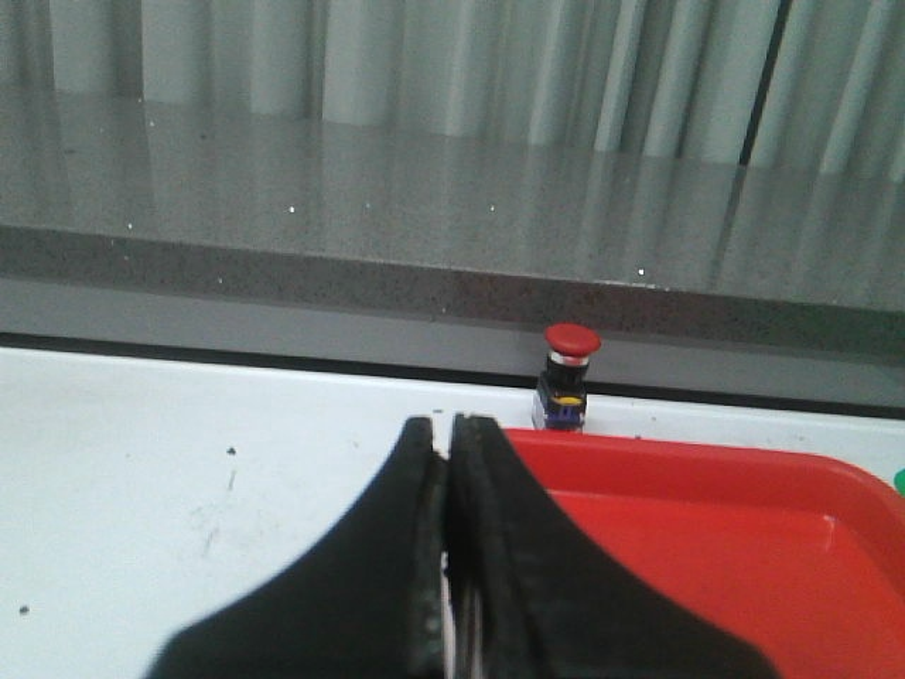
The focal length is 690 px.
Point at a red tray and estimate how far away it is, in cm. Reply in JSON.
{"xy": [781, 545], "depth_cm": 41.0}
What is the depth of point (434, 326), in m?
0.54
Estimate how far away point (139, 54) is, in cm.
107.8
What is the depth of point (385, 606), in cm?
6.5
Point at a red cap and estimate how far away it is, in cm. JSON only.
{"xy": [576, 340], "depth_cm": 47.6}
